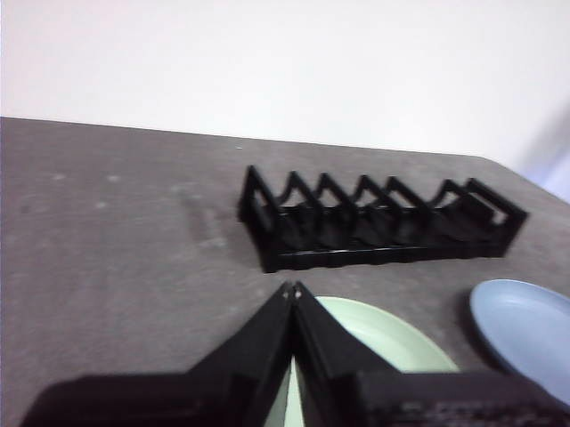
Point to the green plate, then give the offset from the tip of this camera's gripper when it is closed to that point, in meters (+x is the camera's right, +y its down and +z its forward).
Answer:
(383,342), offset (0.088, 0.098, 0.258)

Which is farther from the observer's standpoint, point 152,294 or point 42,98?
point 42,98

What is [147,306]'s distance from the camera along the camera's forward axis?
1.219ft

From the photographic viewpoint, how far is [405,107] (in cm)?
93.9

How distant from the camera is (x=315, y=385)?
0.09m

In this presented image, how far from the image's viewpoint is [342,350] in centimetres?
8.7

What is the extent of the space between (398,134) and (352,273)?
58.3cm

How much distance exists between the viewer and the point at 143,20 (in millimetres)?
639

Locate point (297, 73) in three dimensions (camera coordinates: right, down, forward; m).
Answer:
(0.012, -0.274, 0.788)

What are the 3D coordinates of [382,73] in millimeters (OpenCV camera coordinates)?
(193, -300, 864)

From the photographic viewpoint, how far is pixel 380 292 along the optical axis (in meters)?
0.48

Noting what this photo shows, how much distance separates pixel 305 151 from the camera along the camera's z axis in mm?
828

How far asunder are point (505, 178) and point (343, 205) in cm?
66.3

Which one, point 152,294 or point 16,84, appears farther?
point 16,84

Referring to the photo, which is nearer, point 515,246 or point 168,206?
point 168,206

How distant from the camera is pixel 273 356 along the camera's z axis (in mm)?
90

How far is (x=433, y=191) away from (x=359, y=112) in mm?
243

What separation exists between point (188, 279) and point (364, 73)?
62.0 cm
